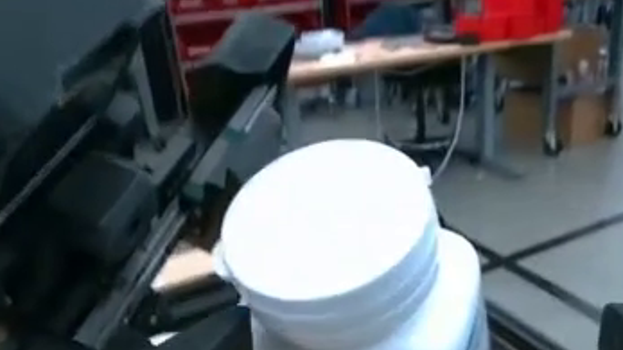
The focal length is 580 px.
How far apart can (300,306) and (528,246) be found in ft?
8.128

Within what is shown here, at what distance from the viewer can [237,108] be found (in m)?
0.197

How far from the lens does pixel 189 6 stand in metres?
4.065

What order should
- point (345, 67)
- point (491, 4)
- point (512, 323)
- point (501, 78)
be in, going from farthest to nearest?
point (501, 78) → point (491, 4) → point (345, 67) → point (512, 323)

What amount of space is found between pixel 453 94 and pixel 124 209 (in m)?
3.588

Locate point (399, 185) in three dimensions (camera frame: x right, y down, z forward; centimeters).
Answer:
(1.7, 0.2, 11.3)

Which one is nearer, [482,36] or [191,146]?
[191,146]

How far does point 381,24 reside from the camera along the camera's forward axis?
326.3 centimetres

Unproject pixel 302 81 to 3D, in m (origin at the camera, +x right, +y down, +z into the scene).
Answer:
(-0.030, -0.391, 2.531)

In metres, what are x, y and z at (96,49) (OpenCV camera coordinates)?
(-0.041, -0.024, 0.119)

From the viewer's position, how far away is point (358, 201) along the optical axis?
0.113 m

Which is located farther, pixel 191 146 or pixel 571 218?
pixel 571 218

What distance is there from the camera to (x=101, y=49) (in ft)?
0.397

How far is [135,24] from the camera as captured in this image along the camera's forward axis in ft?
0.418

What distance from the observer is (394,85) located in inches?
134.45

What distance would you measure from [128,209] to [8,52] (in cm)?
5.5

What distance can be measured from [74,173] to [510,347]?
476 millimetres

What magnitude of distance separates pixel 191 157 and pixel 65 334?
0.217 ft

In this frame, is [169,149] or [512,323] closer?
[169,149]

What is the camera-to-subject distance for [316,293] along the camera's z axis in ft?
0.335

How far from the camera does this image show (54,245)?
0.480 ft

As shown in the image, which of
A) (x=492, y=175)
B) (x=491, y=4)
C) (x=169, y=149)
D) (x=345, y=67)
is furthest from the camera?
(x=492, y=175)

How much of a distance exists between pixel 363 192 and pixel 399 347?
31 mm
